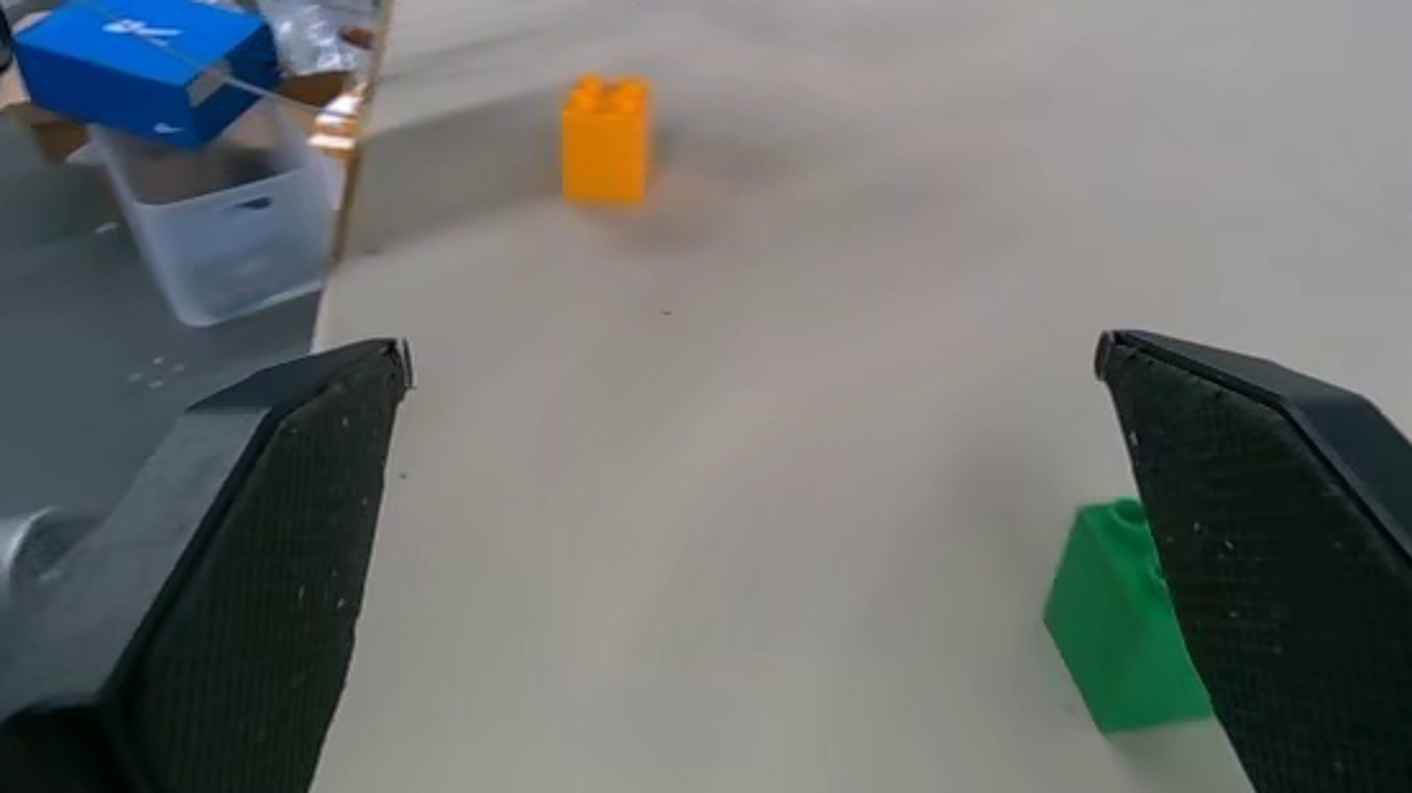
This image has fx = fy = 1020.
Not the length, the width: how wide is the orange-yellow cube @ (604,118)?
Answer: 3.1 cm
Estimate the physical length of the orange-yellow cube @ (604,118) from the picture.
Answer: 4.5 cm
Estimate the camera's range to the green cube @ (1111,617).
Answer: 20.3 cm
Depth estimate for the orange-yellow cube @ (604,118), please.
Answer: 36.7 cm
If you measured straight from the orange-yellow cube @ (604,118) to the green cube @ (1111,617) with a ruler, what would you get?
Answer: 24.0 cm
